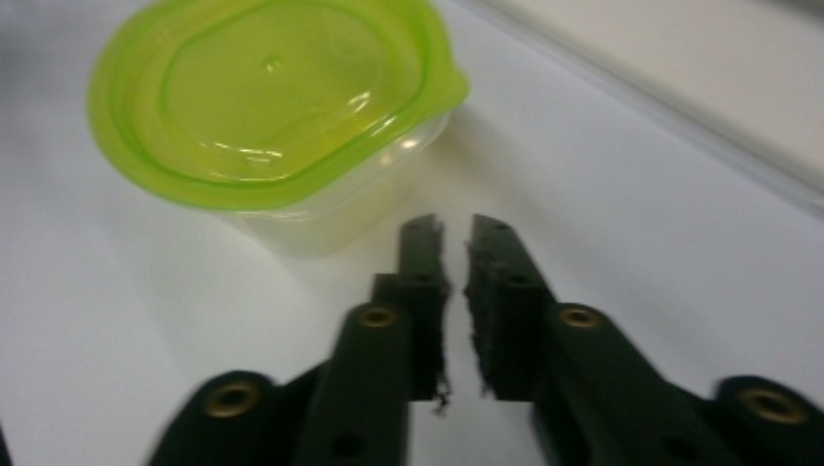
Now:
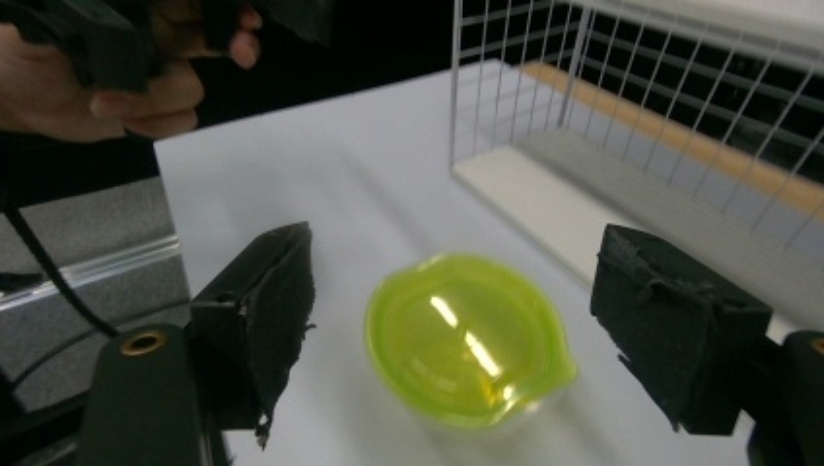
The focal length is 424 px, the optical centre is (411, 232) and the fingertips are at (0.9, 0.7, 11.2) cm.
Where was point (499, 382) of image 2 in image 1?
[343, 126]
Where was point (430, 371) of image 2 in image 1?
[230, 146]
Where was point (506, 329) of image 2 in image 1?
[346, 54]
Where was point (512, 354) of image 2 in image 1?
[360, 86]
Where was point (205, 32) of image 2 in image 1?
out of view
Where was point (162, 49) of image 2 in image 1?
out of view
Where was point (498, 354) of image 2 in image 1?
[337, 91]
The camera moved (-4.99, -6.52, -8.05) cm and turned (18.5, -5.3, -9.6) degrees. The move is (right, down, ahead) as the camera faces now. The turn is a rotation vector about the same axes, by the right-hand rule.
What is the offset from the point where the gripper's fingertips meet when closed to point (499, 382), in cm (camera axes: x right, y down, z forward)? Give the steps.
Same point in image 1: (343, 126)
Lens distortion: small
Without the rotation = (343, 126) rotated by (-18.5, 5.3, 9.6) degrees = (391, 259)
Disparity in y = 259 - 382 = -123 px
Pixels from centre = 259 - 232 = 27 px
Depth = (focal length · move down - pixels from centre · move ahead) / disparity = (424 · (-6.52) - 27 · (-8.05)) / (-123) = (-2764.48 - (-217.35)) / (-123) = -2547.13 / (-123) = 20.7 cm
Right of the camera = (x - centre x) · depth / focal length = (499 - 411) · 20.7 / 424 = 4.3 cm
Down from the camera = (y - centre y) · depth / focal length = (382 - 232) · 20.7 / 424 = 7.3 cm
From the fingertips = (right, down, depth) - fingertips = (4.3, 7.3, 20.7) - (0.9, 0.7, 11.2) = (3.4, 6.6, 9.5) cm
Between the fingers? no
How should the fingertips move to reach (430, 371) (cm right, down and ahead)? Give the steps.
Same point in image 1: (230, 146)
Lens distortion: small
Without the rotation = (230, 146) rotated by (-18.5, 5.3, 9.6) degrees = (283, 260)
Disparity in x = 283 - 430 = -147 px
Pixels from centre = 283 - 411 = -128 px
Depth = (focal length · move right - pixels from centre · move ahead) / disparity = (424 · (-4.99) - (-128) · (-8.05)) / (-147) = (-2115.76 - 1030.4) / (-147) = -3146.16 / (-147) = 21.4 cm
Right of the camera = (x - centre x) · depth / focal length = (430 - 411) · 21.4 / 424 = 1.0 cm
Down from the camera = (y - centre y) · depth / focal length = (371 - 232) · 21.4 / 424 = 7.0 cm
From the fingertips = (right, down, depth) - fingertips = (1.0, 7.0, 21.4) - (0.9, 0.7, 11.2) = (0.1, 6.3, 10.2) cm
Between the fingers? no
